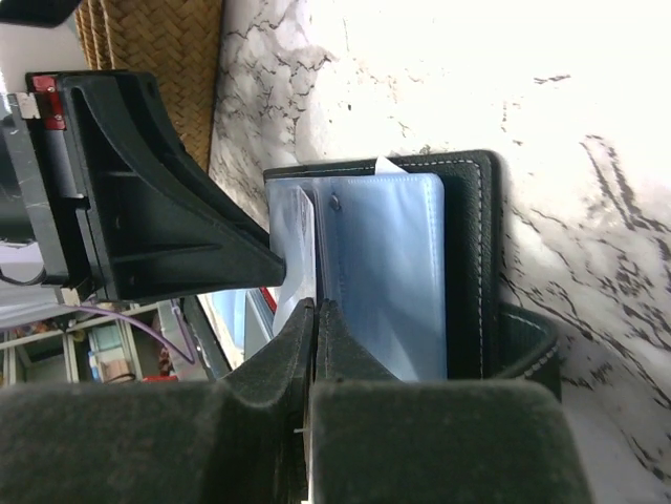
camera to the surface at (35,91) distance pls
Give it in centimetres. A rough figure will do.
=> Approx. 16 cm.
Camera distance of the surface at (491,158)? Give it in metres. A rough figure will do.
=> Approx. 0.10 m.
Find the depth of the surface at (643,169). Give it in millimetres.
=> Approx. 77 mm.
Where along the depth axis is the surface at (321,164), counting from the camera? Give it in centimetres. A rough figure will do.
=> Approx. 18 cm.
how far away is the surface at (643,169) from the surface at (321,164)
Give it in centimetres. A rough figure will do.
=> Approx. 12 cm.
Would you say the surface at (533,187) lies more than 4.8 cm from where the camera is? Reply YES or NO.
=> YES.
